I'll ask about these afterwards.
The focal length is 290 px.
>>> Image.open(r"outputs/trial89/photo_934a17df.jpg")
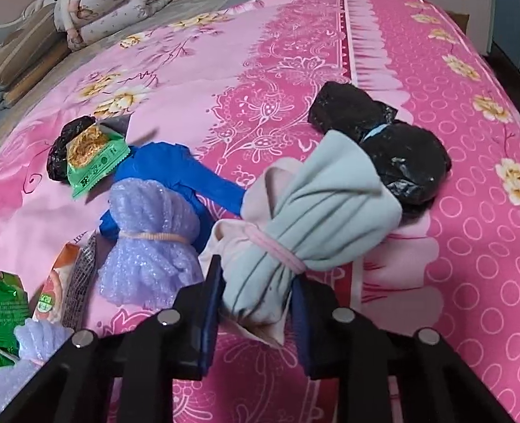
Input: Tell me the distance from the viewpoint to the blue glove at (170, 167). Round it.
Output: From the viewpoint of this photo, the blue glove at (170, 167) is 21 cm away.
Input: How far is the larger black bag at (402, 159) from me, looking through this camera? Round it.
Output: The larger black bag at (402, 159) is at a depth of 13 cm.
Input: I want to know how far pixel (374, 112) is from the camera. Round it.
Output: The z-distance from the camera to pixel (374, 112) is 17 cm.
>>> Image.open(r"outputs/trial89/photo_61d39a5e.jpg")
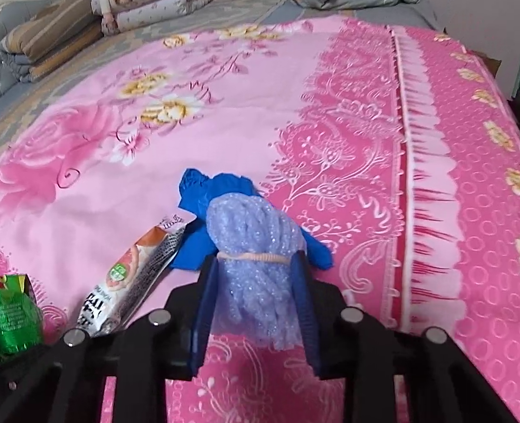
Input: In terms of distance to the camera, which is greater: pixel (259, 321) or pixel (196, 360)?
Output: When pixel (259, 321) and pixel (196, 360) are compared by camera distance, the farther is pixel (259, 321).
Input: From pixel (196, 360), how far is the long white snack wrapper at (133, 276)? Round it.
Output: The segment joining pixel (196, 360) and the long white snack wrapper at (133, 276) has a length of 13 cm.
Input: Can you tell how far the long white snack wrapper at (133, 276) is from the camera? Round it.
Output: The picture puts the long white snack wrapper at (133, 276) at a depth of 18 cm.
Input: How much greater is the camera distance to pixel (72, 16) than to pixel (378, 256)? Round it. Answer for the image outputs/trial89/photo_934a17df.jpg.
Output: The distance from the camera to pixel (72, 16) exceeds that to pixel (378, 256) by 83 cm.
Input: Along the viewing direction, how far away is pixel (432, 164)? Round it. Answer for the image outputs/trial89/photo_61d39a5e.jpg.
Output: The range from the camera to pixel (432, 164) is 24 cm.
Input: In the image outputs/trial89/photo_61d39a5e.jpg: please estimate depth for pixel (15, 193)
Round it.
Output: The distance between the camera and pixel (15, 193) comes out to 30 cm.
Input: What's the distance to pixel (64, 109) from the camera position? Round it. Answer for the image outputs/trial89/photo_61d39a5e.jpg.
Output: The camera depth at pixel (64, 109) is 47 cm.
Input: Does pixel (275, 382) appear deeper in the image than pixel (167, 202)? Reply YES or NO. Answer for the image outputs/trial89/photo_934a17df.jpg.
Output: NO
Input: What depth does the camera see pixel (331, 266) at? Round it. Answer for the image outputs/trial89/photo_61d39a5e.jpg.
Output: The range from the camera to pixel (331, 266) is 19 cm.
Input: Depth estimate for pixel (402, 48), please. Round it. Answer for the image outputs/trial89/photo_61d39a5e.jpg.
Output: The camera sees pixel (402, 48) at a depth of 41 cm.
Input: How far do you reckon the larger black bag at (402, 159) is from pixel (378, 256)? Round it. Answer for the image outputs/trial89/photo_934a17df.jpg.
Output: The actual distance between the larger black bag at (402, 159) and pixel (378, 256) is close to 5 cm.
